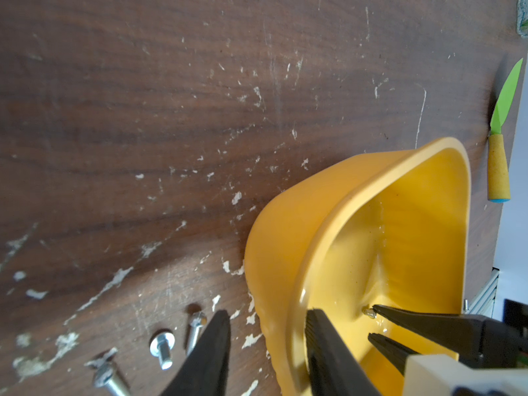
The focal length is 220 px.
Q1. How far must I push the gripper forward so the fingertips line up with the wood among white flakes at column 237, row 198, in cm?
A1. ~5.4 centimeters

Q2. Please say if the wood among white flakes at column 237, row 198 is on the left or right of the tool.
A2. left

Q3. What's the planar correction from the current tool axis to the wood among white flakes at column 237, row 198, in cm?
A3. left 1.6 centimeters, then up 2.8 centimeters

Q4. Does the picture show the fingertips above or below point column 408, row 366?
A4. above

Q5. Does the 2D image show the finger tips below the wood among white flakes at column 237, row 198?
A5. yes

